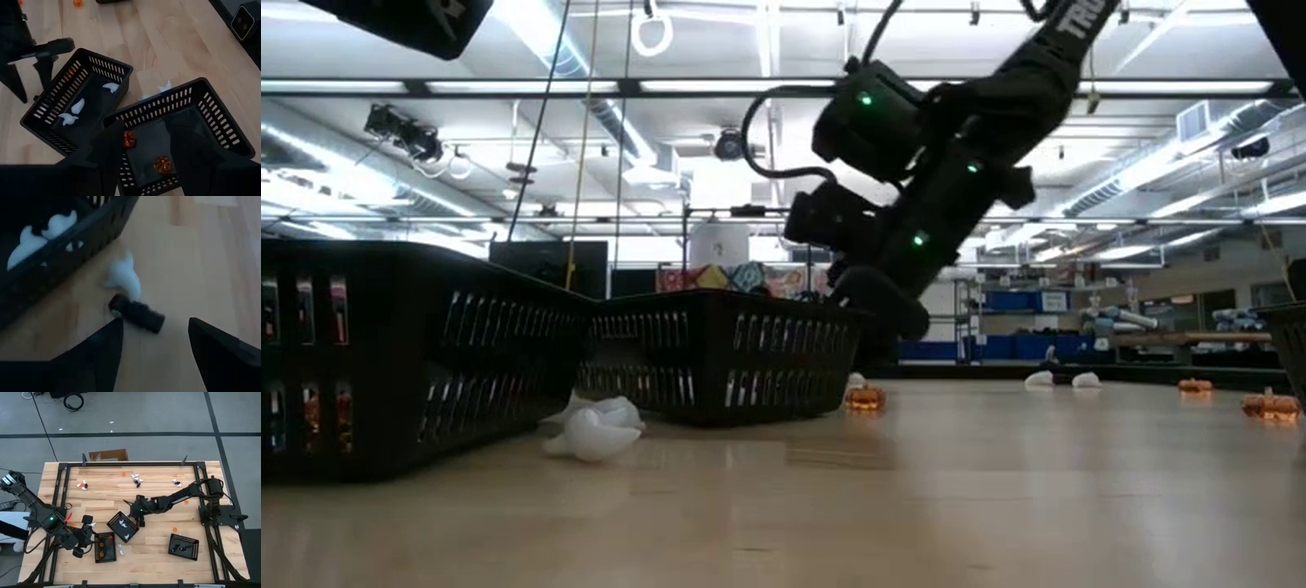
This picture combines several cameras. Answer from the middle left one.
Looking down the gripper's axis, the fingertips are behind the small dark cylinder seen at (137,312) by 0.3 in.
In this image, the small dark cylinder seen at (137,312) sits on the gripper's left.
